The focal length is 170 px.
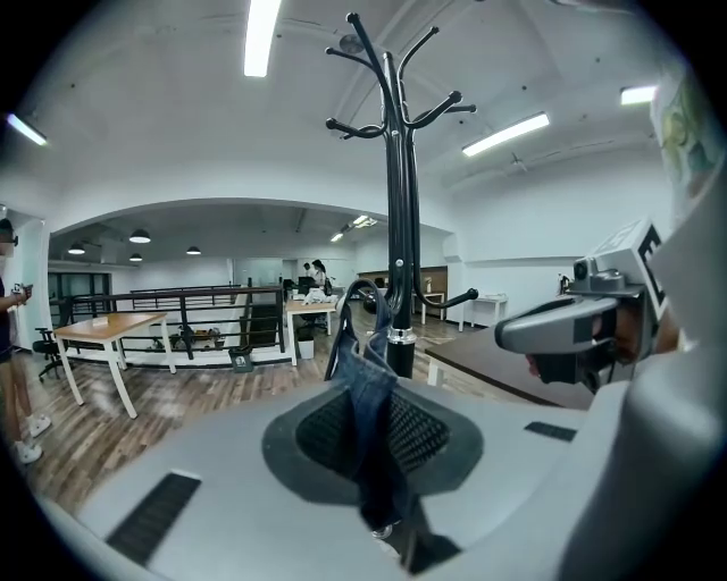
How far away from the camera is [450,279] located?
12.112 ft

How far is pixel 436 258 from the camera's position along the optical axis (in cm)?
386.3

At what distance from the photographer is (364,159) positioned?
7.784ft

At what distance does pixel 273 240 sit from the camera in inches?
159.39

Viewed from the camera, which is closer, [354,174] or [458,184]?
[354,174]

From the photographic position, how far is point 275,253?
4.102 m

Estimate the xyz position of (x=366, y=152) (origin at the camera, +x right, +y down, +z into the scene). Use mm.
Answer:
(38, -2253, 2365)

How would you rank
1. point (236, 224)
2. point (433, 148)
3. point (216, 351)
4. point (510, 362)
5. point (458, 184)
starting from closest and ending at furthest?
point (510, 362), point (216, 351), point (433, 148), point (458, 184), point (236, 224)

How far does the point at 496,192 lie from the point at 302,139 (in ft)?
11.329

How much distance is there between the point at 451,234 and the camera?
11.202 feet

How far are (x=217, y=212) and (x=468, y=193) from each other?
5843 mm

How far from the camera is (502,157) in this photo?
199.4 cm

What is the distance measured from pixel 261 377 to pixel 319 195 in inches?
93.99

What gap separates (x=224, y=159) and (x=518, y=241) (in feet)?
15.369

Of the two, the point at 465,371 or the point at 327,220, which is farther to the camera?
the point at 327,220

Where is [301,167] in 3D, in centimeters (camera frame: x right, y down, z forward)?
(-86.4, -170.3, 200.3)

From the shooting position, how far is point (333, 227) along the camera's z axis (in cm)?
447.9

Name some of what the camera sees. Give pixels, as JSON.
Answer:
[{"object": "denim", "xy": [368, 398]}]
